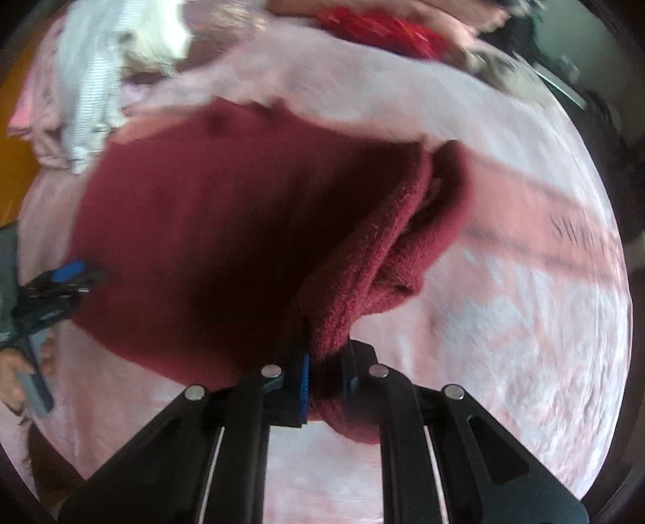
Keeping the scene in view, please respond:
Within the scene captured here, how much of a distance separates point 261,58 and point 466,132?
401 mm

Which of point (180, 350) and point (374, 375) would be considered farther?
point (180, 350)

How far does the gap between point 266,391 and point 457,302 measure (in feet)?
0.648

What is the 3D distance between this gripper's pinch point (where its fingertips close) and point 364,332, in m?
0.082

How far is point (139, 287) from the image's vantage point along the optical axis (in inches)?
7.44

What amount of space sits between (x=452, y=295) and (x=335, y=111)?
27.1cm

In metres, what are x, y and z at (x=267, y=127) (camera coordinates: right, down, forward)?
(-0.066, -0.165, 0.262)

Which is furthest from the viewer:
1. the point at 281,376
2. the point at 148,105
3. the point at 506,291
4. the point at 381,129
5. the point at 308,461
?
the point at 148,105

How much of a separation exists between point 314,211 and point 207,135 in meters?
0.195

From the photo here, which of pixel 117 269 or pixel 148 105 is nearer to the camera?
pixel 117 269

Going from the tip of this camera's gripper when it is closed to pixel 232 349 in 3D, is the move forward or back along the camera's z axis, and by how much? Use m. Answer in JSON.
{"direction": "forward", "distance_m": 0.050}

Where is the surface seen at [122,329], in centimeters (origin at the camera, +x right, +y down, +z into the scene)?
(-19.5, 6.4, 17.7)

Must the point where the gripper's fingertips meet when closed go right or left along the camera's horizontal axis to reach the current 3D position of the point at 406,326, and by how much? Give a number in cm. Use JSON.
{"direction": "right", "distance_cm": 7.2}

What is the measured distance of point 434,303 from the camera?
0.676 feet

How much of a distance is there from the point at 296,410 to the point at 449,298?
0.190m

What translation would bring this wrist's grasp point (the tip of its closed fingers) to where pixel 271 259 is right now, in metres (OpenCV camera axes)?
(-0.043, -0.040, 0.075)

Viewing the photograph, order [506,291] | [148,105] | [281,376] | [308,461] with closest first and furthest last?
[281,376] → [308,461] → [506,291] → [148,105]

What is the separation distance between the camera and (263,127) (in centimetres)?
26.3

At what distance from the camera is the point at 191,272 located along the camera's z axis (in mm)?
198

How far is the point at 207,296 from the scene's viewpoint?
0.196 meters

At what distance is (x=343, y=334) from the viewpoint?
99 mm

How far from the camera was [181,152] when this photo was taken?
0.241 m

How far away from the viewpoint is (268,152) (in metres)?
0.234

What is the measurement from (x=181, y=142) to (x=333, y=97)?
0.222 m

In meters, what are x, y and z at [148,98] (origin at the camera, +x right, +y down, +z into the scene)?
(-0.368, -0.352, 0.337)

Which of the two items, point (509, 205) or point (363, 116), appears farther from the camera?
point (363, 116)

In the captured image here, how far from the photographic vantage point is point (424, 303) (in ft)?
0.677
